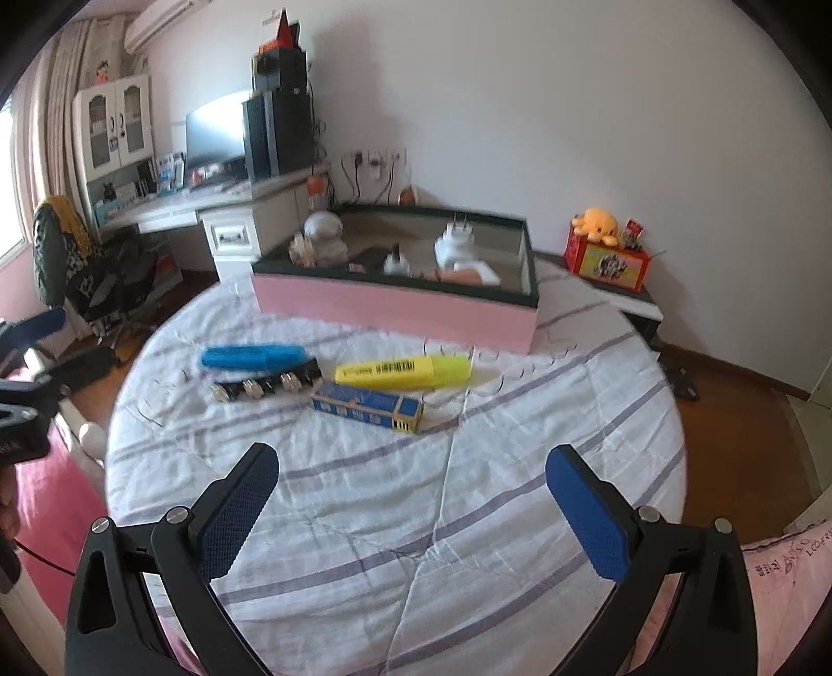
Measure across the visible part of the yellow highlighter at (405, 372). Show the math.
Actual span ≈ 10.4 cm
Endpoints: (334, 376), (471, 370)
Span in pixels = √((471 − 334)² + (376 − 370)²) = 137 px
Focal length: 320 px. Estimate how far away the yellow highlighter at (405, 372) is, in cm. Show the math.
Depth = focal length × actual span ÷ span in pixels = 320 × 10.4 ÷ 137 = 24.3 cm
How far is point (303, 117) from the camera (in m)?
1.025
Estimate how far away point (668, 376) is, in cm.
120.2
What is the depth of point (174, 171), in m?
1.382
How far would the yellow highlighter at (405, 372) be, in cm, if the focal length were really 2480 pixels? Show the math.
Depth = focal length × actual span ÷ span in pixels = 2480 × 10.4 ÷ 137 = 188.3 cm
